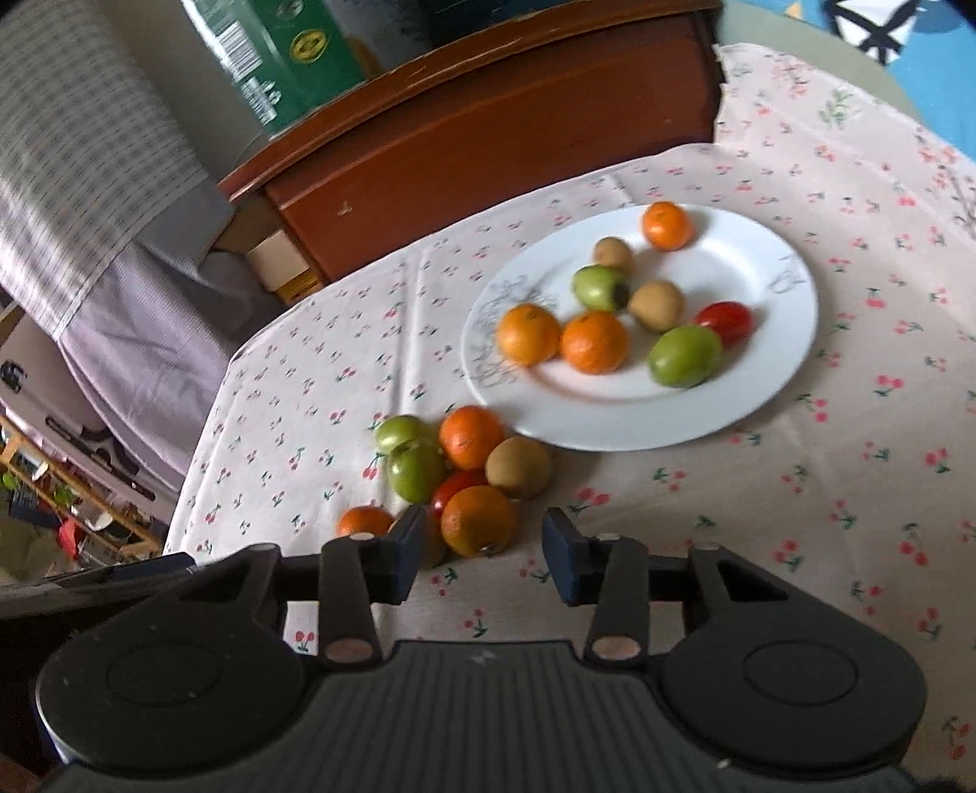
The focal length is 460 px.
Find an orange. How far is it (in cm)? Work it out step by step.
Pixel: (479, 520)
Edges: (440, 525), (518, 516)
Size in the image = sqrt((518 - 440)^2 + (525 - 516)^2) = 79 px
Actual size: about 3.1 cm
Distance = focal length * actual size / size in the image = 460 * 3.1 / 79 = 18.1 cm
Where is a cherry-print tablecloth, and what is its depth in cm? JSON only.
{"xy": [792, 518], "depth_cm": 14.0}
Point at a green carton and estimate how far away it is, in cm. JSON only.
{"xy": [287, 61], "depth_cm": 27.4}
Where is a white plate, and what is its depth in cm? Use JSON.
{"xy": [786, 342], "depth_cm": 17.5}
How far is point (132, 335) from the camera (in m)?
0.50
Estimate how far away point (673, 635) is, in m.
0.13
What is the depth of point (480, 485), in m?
0.18
